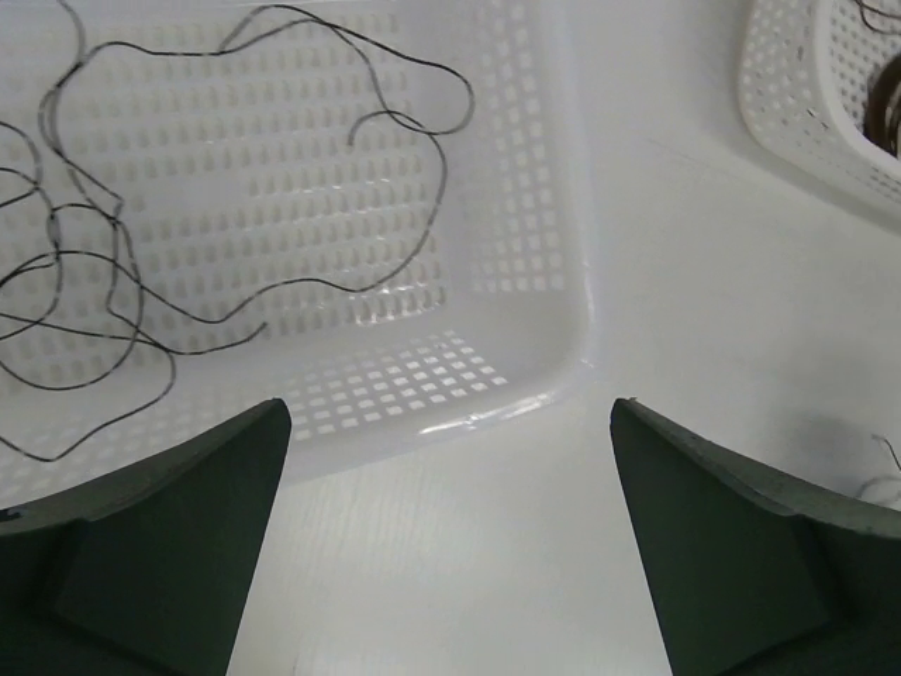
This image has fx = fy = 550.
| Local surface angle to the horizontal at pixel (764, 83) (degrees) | 76 |
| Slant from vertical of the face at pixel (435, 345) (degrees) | 14 |
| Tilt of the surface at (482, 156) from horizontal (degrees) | 78 |
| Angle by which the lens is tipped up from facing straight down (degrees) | 19 |
